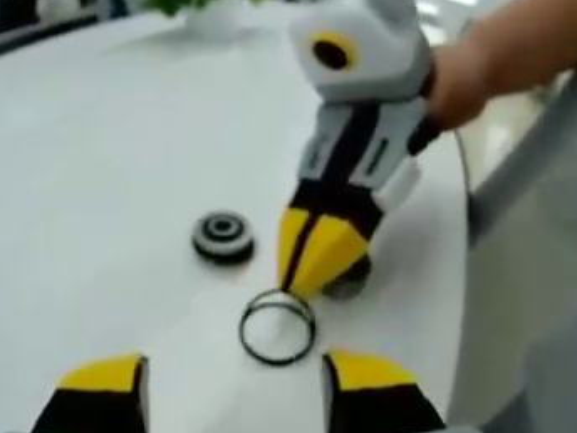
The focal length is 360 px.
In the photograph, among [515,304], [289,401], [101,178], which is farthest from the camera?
[515,304]

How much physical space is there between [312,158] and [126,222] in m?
0.156

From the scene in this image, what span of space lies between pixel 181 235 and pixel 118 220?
5.8 centimetres

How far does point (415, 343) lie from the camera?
21.1cm

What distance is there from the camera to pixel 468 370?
1142mm

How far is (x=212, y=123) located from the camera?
1.369ft

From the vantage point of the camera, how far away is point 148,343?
0.190 m

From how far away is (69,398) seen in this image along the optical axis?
0.233ft

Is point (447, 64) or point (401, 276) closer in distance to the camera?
point (447, 64)

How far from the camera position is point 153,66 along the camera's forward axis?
1.976 feet

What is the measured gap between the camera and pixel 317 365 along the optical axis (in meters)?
0.195

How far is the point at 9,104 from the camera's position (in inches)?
17.50

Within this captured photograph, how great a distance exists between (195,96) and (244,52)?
0.280 m

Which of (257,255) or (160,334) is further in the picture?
(257,255)

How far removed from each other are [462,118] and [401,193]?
9.8 cm

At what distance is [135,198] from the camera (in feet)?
0.952

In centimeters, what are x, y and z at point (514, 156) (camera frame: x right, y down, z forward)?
(22.5, -5.2, 29.7)

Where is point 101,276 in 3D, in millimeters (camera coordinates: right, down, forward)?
(-128, 44, 222)

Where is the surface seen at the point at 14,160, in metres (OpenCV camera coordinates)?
(-0.313, -0.061, 0.319)

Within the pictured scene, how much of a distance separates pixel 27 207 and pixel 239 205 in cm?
19.8

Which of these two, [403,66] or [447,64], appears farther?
[447,64]

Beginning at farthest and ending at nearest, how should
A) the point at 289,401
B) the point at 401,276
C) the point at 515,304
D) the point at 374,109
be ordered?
the point at 515,304 > the point at 401,276 > the point at 374,109 > the point at 289,401

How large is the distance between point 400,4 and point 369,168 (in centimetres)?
9.5
